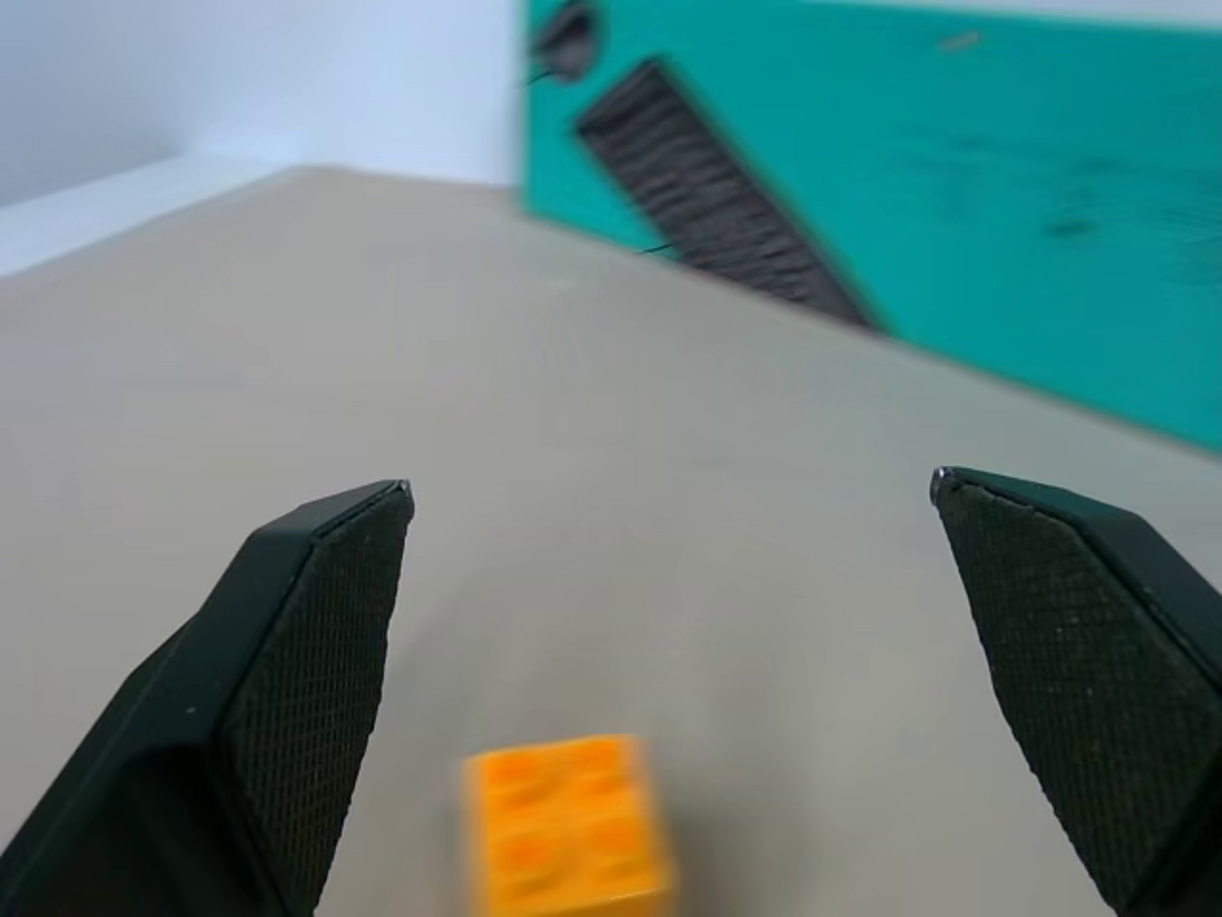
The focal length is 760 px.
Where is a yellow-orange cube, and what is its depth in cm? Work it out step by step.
Pixel: (566, 831)
Edges: (470, 833), (659, 824)
Apparent size = √((659 − 470)² + (833 − 824)²) = 189 px
Actual size ≈ 3.3 cm
Depth = focal length × actual size ÷ apparent size = 760 × 3.3 ÷ 189 = 13.3 cm
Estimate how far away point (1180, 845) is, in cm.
6.1
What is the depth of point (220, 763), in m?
0.056
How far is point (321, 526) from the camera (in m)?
0.078
